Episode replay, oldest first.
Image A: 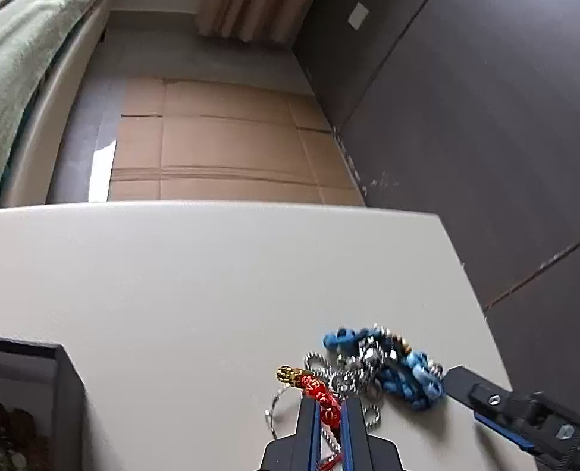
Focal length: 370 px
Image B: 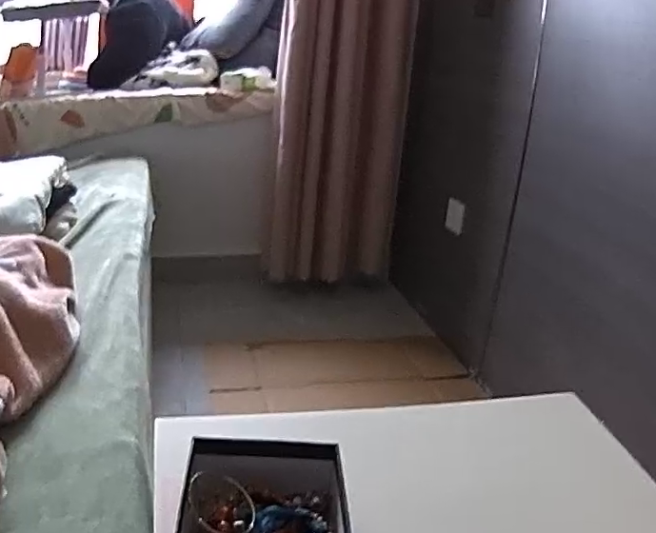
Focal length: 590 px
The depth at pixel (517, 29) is 128.6 centimeters.
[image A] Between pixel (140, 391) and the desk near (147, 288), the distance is 6.3 centimeters.
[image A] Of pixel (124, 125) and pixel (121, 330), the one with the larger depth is pixel (124, 125).
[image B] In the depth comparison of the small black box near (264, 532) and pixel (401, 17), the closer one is the small black box near (264, 532).
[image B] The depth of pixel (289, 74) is 166.0 centimeters.
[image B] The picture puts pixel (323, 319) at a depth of 176.8 centimeters.
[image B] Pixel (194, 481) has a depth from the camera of 36.2 centimeters.
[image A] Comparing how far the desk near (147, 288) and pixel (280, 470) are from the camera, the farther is the desk near (147, 288).
